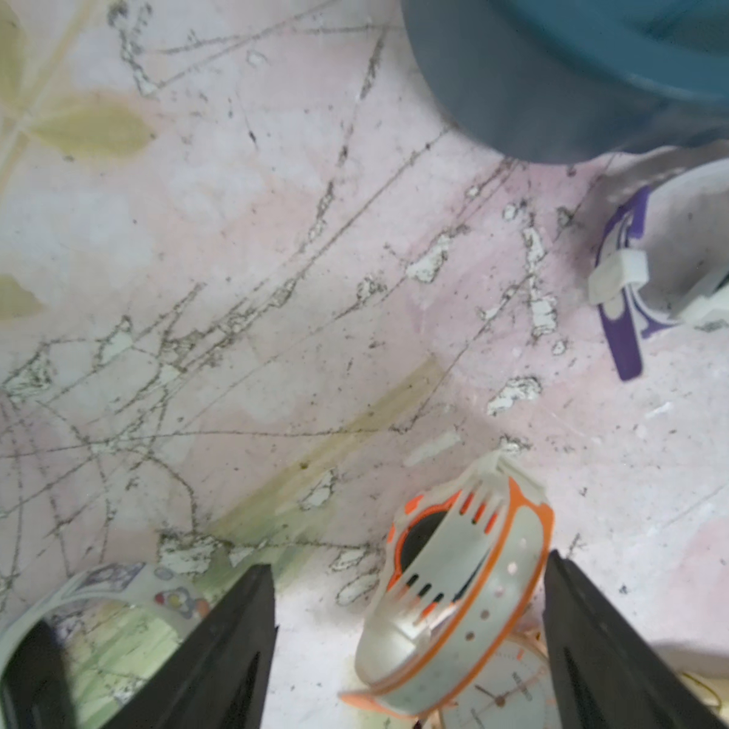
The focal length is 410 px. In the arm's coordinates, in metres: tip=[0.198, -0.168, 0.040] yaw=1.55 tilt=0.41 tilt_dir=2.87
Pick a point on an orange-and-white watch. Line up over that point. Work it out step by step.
Orange-and-white watch: pixel (461, 568)
Spot straight below the gripper: (405, 548)
Error right in the image ≈ 0.012 m
Error up in the image ≈ 0.002 m
Image right, in the arm's axes = (cos(yaw), sin(yaw)) = (cos(1.55), sin(1.55)) = (0.021, 1.000)
Image up, in the arm's axes = (-sin(yaw), cos(yaw)) = (-1.000, 0.021)
Move = error right × image right + error up × image up = 0.012 × (0.021, 1.000) + 0.002 × (-1.000, 0.021) = (-0.002, 0.012) m
Target = tip + move = (0.198, -0.168) + (-0.002, 0.012) = (0.196, -0.156) m
Distance to move = √((-0.002)² + 0.012²) = 0.012 m
Lined up before moving (within 0.02 m)? 0.012 < 0.02, so yes
